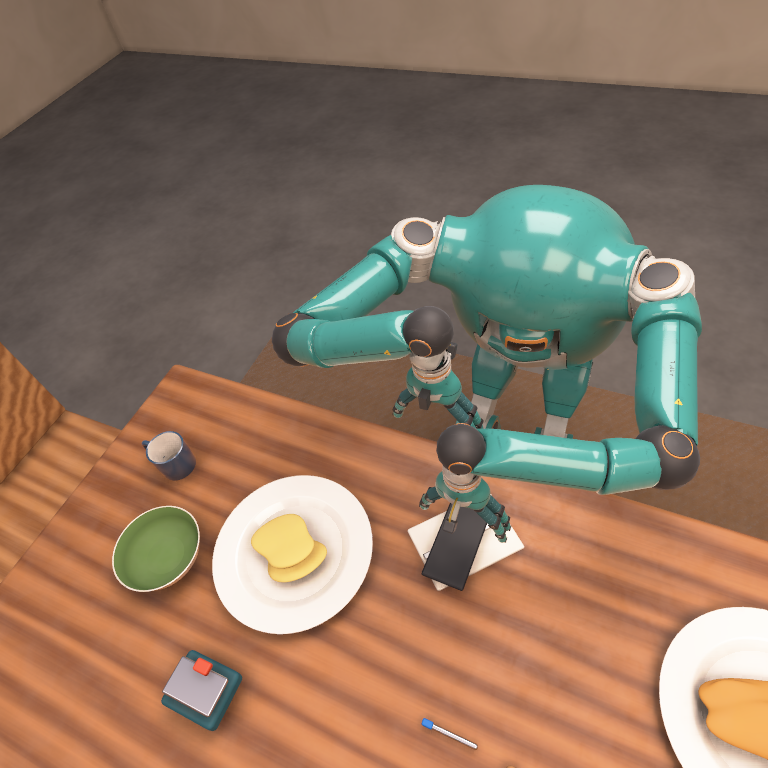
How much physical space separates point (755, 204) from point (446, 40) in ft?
6.893

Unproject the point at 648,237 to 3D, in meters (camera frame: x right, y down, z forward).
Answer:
(1.180, -0.654, 2.564)

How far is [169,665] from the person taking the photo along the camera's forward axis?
1.013 metres

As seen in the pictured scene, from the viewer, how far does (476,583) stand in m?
1.032

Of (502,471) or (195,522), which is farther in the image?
(195,522)

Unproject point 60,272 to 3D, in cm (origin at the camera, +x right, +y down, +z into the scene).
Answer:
(-166.5, -57.4, 295.9)

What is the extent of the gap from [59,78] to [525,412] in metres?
4.337

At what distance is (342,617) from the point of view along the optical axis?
102.5 centimetres

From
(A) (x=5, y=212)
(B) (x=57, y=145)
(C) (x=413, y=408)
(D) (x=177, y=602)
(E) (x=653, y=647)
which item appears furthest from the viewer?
(B) (x=57, y=145)

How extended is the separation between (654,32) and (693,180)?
3.250 feet

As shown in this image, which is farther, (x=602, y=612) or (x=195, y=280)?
(x=195, y=280)

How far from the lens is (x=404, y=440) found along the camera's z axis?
4.047 feet

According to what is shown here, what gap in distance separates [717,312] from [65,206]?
11.236 ft

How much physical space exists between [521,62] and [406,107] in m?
0.749

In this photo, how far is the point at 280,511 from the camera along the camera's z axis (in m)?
1.162

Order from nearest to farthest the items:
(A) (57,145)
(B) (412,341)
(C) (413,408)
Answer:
(B) (412,341), (C) (413,408), (A) (57,145)

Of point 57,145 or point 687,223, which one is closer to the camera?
point 687,223

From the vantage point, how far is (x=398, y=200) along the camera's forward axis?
9.736ft

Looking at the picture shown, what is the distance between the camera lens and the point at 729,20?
115.97 inches

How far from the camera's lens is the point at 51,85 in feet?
13.820

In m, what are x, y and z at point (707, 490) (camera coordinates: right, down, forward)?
(1.021, 0.336, 1.815)

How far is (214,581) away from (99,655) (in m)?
0.235

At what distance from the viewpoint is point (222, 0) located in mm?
3992
